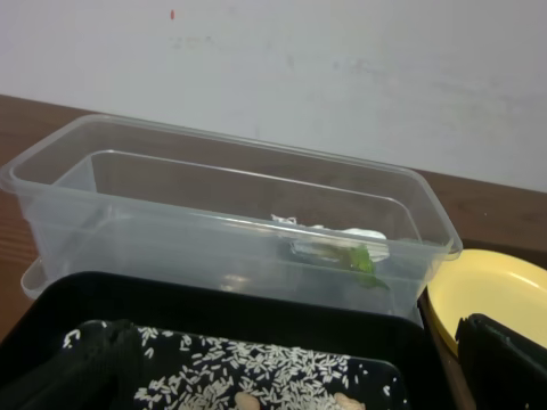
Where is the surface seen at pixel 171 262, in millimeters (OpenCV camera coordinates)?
(-71, 40, 265)

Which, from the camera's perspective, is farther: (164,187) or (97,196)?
(164,187)

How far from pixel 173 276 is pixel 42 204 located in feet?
0.313

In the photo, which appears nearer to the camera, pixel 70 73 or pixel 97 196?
pixel 97 196

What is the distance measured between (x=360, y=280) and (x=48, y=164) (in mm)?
245

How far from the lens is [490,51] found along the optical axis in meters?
0.504

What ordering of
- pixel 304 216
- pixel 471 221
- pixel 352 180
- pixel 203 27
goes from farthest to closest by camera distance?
pixel 203 27 > pixel 471 221 > pixel 304 216 > pixel 352 180

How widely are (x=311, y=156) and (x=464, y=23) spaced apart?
33.6 cm

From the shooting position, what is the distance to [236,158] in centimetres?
35.3

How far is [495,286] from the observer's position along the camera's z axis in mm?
369

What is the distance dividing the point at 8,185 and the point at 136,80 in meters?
0.383

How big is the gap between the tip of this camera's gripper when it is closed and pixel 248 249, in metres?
0.159

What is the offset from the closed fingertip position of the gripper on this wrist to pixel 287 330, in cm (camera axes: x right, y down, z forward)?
(0.6, 5.9, 17.6)

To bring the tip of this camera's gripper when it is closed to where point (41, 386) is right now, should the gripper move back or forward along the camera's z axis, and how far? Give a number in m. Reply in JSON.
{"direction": "back", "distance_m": 0.029}

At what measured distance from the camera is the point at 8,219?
36.3 cm

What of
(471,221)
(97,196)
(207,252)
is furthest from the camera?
(471,221)

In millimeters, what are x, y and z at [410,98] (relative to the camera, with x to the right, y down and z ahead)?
(208, -161, 547)

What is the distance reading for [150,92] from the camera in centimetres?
58.0

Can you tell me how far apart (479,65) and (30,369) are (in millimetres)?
606

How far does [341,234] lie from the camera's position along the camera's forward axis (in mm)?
244

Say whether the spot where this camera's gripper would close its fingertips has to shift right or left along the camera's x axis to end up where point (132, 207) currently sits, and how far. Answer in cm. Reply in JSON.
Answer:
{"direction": "left", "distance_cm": 9.4}

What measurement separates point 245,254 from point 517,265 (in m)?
0.310

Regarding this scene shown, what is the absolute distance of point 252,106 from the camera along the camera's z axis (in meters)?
0.576

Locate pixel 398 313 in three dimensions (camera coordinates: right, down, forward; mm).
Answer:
(97, 85, 282)

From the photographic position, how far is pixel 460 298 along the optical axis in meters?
0.348

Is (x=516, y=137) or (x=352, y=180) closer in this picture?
(x=352, y=180)

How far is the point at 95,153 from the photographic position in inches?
13.38
